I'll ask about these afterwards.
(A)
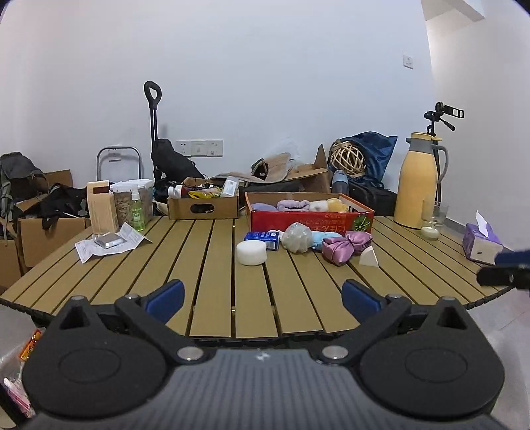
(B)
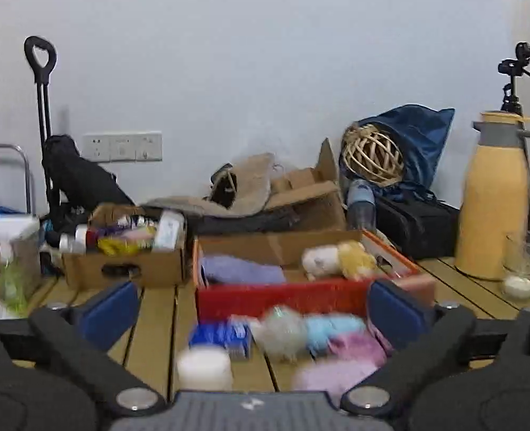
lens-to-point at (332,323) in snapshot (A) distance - 311 millimeters
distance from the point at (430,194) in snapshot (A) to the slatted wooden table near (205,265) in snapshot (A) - 690 millimeters
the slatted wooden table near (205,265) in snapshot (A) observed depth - 465 millimeters
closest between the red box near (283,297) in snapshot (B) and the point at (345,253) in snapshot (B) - the red box near (283,297) in snapshot (B)
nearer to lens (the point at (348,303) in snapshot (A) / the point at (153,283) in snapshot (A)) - the point at (348,303) in snapshot (A)
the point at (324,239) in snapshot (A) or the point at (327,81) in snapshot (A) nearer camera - the point at (324,239) in snapshot (A)
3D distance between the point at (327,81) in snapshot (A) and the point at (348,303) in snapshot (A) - 1390 millimeters
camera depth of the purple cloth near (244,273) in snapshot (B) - 661 millimeters
